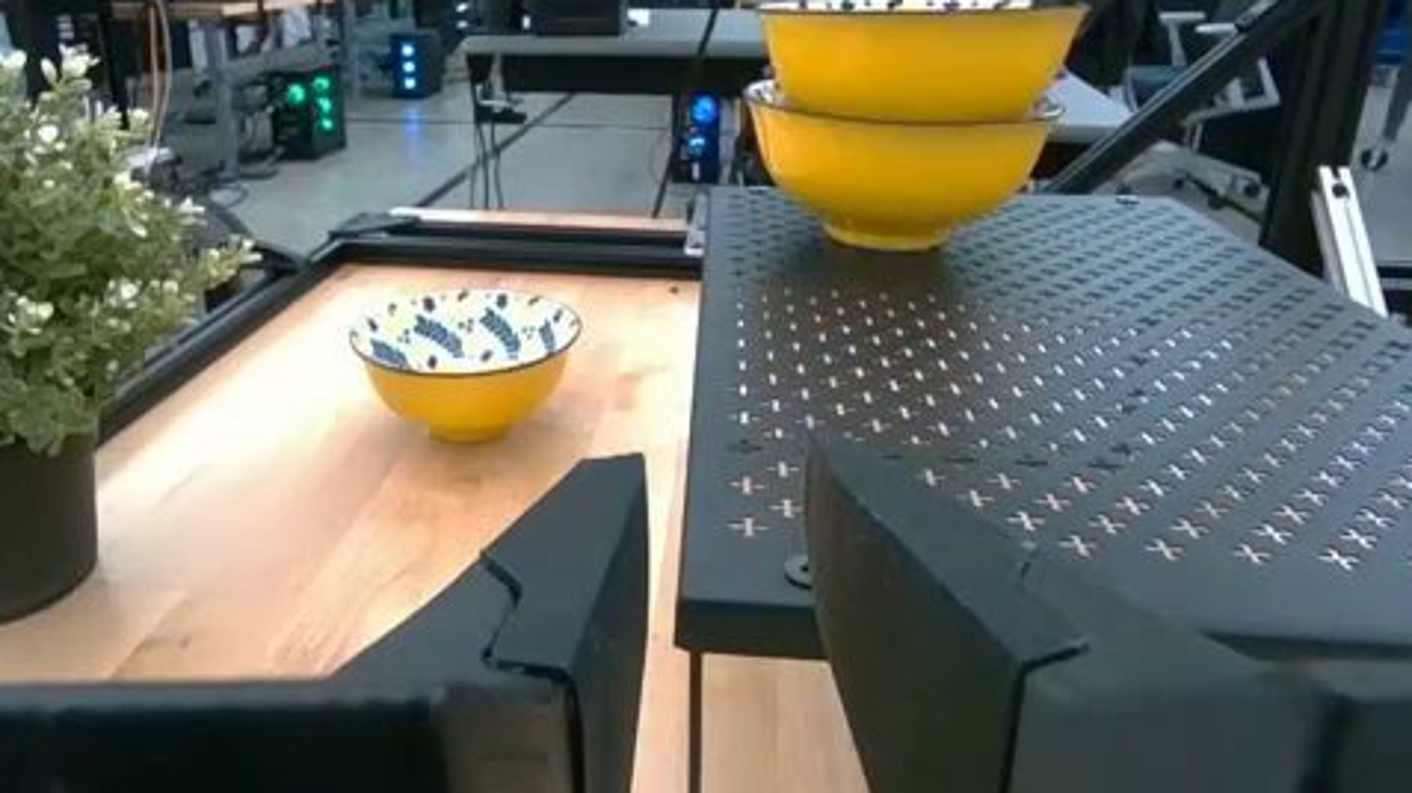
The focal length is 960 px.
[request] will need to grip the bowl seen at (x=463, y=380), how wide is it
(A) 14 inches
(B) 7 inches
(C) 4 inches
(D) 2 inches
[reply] (C) 4 inches
